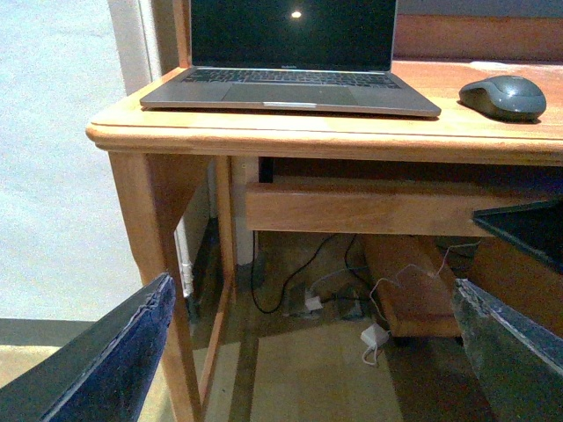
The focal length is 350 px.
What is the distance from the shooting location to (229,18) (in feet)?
1.650

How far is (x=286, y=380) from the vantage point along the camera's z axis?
0.929m

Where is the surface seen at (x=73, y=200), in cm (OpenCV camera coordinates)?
(-41.8, -3.2, 70.3)

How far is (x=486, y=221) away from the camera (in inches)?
12.48

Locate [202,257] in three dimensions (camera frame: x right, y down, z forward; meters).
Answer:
(-0.266, 0.140, 1.194)

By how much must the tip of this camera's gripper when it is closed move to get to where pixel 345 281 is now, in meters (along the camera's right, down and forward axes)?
(0.222, 0.216, 1.162)

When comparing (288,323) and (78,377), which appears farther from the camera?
(288,323)

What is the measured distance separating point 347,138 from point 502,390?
252mm

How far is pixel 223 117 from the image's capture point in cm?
33.6

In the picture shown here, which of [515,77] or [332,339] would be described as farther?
[332,339]

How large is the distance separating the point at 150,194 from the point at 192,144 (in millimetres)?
87

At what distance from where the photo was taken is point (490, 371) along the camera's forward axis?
8.5 centimetres

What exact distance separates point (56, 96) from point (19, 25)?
0.109 meters

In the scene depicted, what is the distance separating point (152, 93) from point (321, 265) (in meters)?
1.049

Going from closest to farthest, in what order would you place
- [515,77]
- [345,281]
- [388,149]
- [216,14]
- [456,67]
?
1. [388,149]
2. [515,77]
3. [216,14]
4. [456,67]
5. [345,281]

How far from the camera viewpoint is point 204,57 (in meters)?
0.523

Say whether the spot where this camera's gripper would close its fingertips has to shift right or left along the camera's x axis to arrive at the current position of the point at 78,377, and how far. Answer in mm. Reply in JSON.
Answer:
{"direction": "left", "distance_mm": 45}

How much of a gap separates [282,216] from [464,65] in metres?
0.544

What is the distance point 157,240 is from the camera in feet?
1.301

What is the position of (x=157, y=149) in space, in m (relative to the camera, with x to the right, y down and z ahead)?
(-0.112, -0.060, 0.319)

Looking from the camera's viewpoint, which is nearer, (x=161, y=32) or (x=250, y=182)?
(x=250, y=182)

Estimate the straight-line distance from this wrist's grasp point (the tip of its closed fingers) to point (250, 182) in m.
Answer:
0.261

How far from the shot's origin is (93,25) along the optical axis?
21.37 inches

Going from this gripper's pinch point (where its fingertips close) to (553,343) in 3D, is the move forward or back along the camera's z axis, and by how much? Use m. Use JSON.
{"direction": "back", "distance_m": 0.029}

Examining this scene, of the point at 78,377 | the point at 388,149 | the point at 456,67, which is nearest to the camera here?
the point at 78,377

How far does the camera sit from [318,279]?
4.157 feet

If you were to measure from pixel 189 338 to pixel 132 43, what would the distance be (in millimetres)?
505
